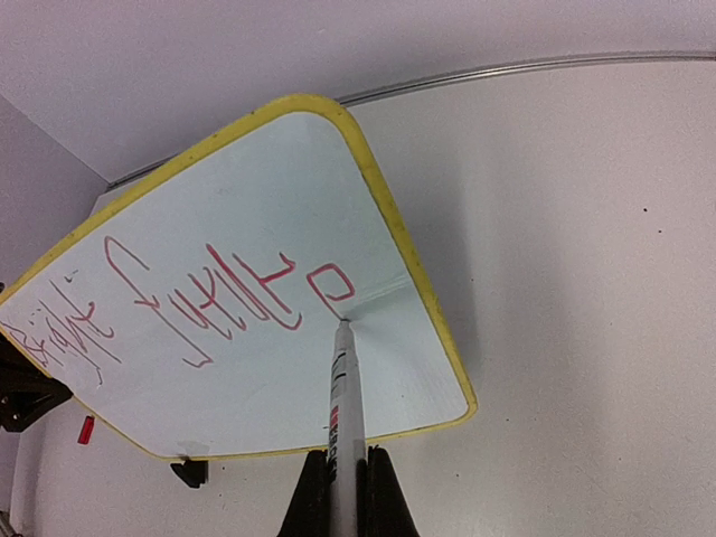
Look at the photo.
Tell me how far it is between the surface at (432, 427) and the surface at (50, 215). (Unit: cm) 79.5
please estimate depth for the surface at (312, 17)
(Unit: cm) 38.5
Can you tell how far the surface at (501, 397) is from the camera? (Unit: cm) 24.0
